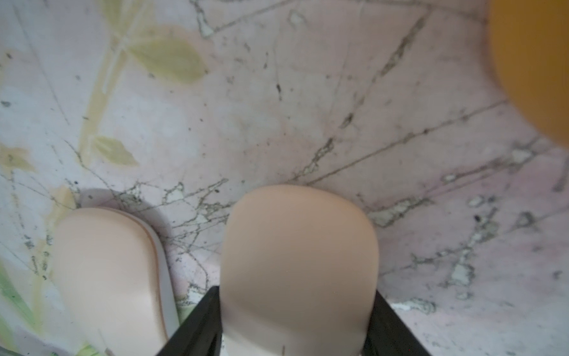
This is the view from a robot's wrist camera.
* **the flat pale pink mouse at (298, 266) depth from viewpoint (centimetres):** 7.3
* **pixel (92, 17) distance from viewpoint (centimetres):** 7.3
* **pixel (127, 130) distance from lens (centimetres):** 8.9
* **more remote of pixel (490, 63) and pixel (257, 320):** pixel (257, 320)
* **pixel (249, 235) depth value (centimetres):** 7.6
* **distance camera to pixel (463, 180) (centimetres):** 6.9
